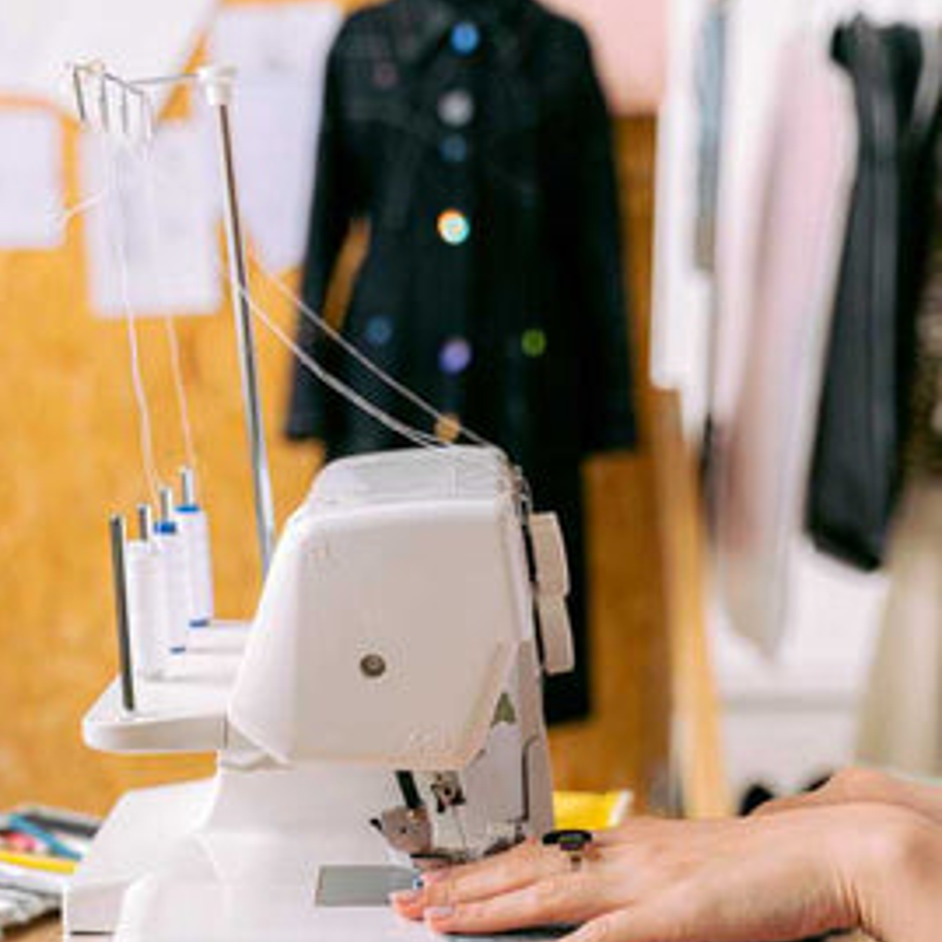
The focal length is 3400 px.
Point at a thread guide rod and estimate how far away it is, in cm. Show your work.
Position in the image: (243, 316)
Edge pixels: (215, 68), (267, 572)
Span in the image = sqrt((267 - 215)^2 + (572 - 68)^2) = 507 px
Physical span ≈ 32.6 cm
Distance = focal length * physical span / span in the image = 3400 * 32.6 / 507 = 218.6 cm
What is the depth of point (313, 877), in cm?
212.1
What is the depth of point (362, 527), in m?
2.021
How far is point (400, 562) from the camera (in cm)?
202.6
